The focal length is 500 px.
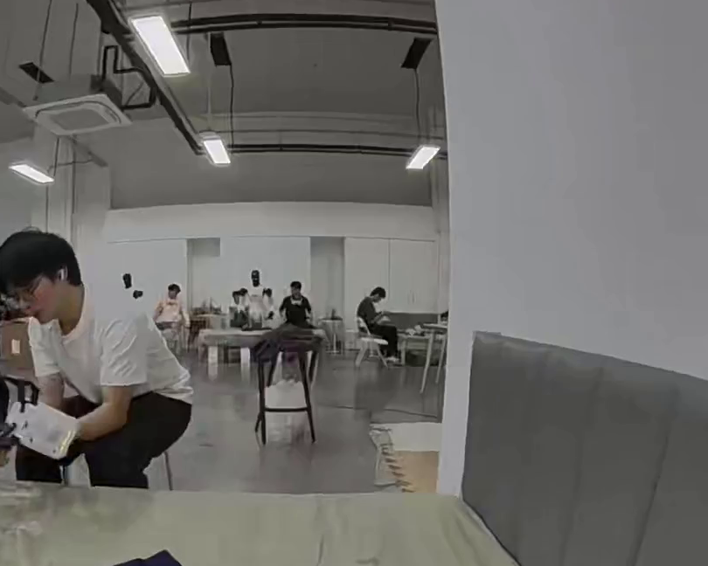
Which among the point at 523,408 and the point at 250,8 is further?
the point at 250,8

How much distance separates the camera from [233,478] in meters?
2.581

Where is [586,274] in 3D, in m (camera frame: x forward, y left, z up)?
(0.776, -0.380, 0.032)

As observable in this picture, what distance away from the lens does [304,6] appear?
4.950 m

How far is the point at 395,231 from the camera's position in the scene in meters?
8.755

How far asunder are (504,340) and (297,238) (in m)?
7.646

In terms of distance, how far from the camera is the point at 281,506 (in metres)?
0.960

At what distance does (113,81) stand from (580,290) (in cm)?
625.6

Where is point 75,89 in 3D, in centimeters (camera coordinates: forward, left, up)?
(492.0, 296.9, 241.2)

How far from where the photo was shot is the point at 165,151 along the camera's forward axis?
27.708 feet

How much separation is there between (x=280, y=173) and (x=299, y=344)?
19.852 ft

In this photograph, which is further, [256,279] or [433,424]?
[256,279]

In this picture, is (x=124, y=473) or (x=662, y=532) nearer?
(x=662, y=532)

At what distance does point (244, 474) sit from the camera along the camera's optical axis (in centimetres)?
264.8

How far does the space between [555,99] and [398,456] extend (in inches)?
95.24

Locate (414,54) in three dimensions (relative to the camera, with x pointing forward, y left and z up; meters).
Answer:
(8.239, -1.145, 3.987)

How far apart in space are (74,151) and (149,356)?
28.075 feet

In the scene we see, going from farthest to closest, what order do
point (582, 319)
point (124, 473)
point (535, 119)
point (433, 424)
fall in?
point (433, 424), point (124, 473), point (535, 119), point (582, 319)

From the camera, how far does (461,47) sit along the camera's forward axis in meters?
1.411

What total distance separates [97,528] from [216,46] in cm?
827.4

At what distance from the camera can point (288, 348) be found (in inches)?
123.29

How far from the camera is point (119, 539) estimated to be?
0.740m

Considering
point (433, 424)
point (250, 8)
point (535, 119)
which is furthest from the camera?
point (250, 8)
